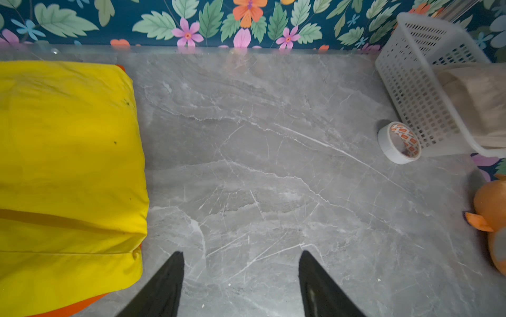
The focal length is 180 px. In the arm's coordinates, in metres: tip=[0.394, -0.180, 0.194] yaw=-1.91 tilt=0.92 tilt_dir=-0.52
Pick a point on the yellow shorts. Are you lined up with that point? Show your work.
Yellow shorts: at (68, 164)
Going straight down, the gripper lands at: (211, 254)
Offset right in the picture ≈ -0.171 m
Offset up in the picture ≈ 0.087 m
Picture right, in the arm's axes = (cos(yaw), sin(yaw)) = (cos(-1.91), sin(-1.91)) = (-0.333, -0.943)
Picture up, in the arm's axes = (-sin(yaw), cos(yaw)) = (0.943, -0.333)
Move = offset right × picture right + offset up × picture up = -0.171 × (-0.333, -0.943) + 0.087 × (0.943, -0.333) = (0.139, 0.132) m
Goal = tip + move = (0.394, -0.180) + (0.139, 0.132) = (0.533, -0.048) m
Length of the move = √(0.139² + 0.132²) = 0.192 m
Lined up (within 0.02 m)? 0.192 ≥ 0.02, so no
